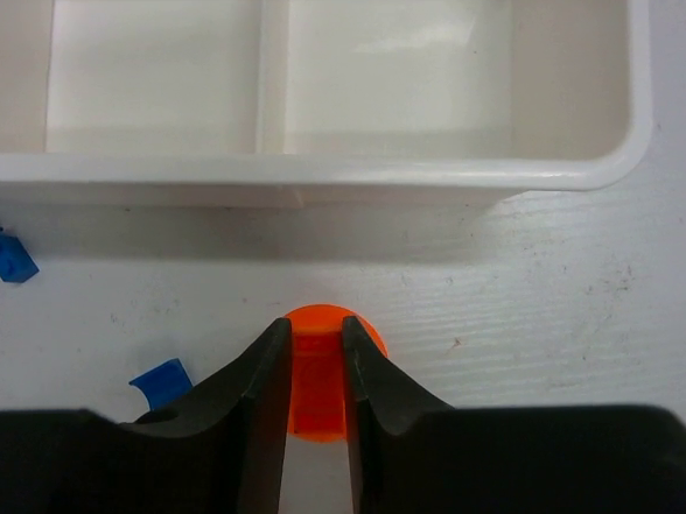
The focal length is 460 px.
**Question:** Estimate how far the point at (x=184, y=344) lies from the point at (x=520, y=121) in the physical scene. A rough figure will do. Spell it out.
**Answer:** Fourteen centimetres.

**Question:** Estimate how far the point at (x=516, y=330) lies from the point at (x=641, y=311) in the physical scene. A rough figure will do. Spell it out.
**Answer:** Four centimetres.

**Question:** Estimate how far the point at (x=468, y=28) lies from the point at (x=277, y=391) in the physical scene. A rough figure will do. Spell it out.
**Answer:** Fourteen centimetres.

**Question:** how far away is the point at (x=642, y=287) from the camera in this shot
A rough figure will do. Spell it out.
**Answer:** Sixteen centimetres.

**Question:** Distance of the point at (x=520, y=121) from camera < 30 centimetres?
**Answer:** Yes.

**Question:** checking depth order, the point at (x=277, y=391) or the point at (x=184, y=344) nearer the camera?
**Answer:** The point at (x=277, y=391).

